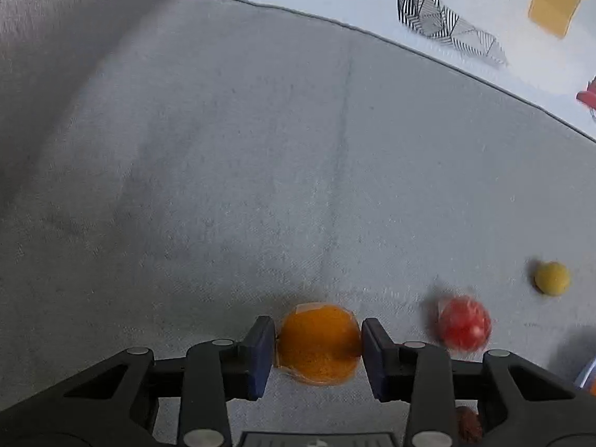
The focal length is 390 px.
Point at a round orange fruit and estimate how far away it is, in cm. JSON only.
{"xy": [317, 344], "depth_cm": 14.2}
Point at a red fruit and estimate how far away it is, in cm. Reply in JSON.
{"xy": [464, 321], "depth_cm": 19.8}
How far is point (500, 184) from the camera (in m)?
0.273
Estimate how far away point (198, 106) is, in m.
0.219
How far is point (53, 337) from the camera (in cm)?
15.2
